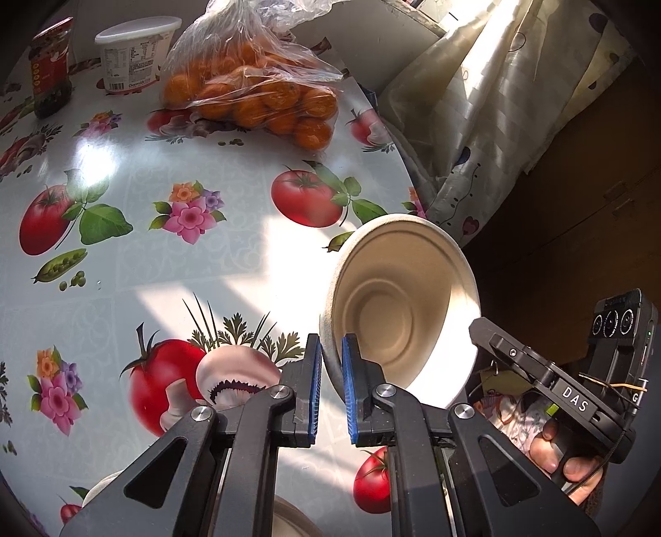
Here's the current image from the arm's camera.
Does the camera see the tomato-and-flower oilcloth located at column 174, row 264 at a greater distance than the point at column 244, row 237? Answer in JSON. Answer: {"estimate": false}
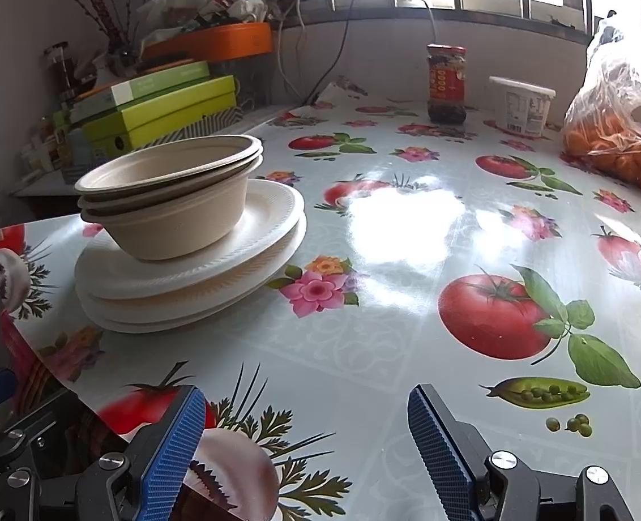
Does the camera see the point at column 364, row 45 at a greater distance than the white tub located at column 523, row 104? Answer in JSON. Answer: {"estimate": true}
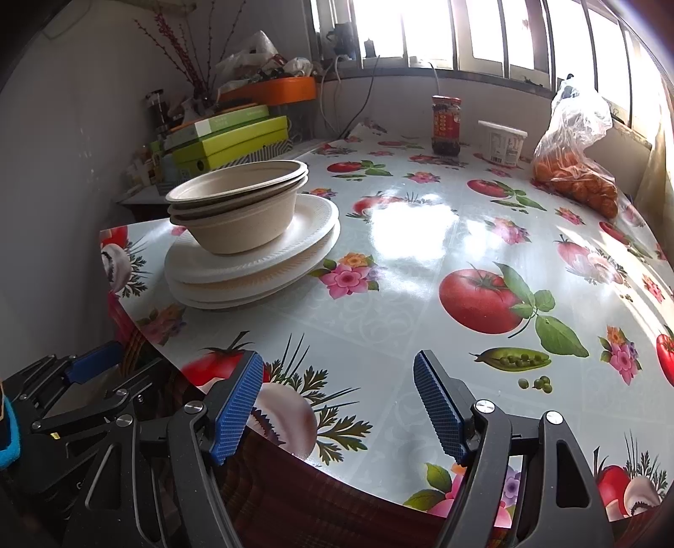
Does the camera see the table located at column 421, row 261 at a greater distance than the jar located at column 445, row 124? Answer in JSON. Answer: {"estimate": false}
